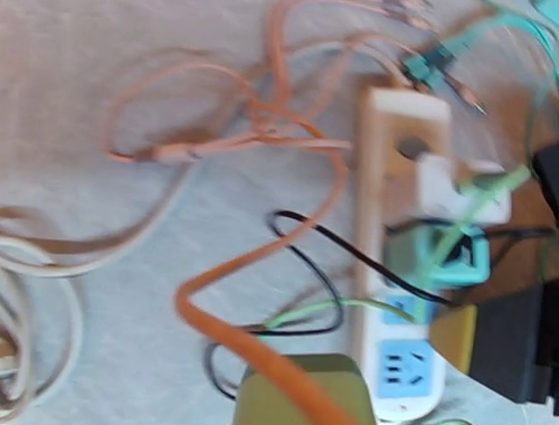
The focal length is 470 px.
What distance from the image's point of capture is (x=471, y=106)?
30.1 cm

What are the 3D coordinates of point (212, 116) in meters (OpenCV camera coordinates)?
(-0.040, -0.057, 0.279)

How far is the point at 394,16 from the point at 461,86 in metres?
0.068

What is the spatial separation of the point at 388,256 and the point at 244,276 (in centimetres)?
8.3

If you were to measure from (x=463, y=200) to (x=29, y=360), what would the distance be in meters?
0.247

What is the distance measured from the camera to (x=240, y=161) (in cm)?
27.8

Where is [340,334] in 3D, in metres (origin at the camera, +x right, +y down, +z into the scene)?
(0.036, 0.072, 0.269)

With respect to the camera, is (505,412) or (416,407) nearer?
(416,407)

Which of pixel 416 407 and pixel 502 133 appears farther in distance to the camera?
pixel 502 133

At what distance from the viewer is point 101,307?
0.256 metres

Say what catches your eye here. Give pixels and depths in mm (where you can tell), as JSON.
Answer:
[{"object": "orange cable", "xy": [233, 338]}, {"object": "olive-green plug", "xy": [294, 417], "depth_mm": 73}]

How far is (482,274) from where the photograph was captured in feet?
0.664

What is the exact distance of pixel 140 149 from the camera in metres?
0.272

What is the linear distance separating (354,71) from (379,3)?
5.9cm

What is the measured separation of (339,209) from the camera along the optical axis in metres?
0.280

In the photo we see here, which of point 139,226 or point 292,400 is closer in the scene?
point 292,400

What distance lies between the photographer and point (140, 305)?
10.21 inches

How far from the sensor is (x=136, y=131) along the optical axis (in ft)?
0.895
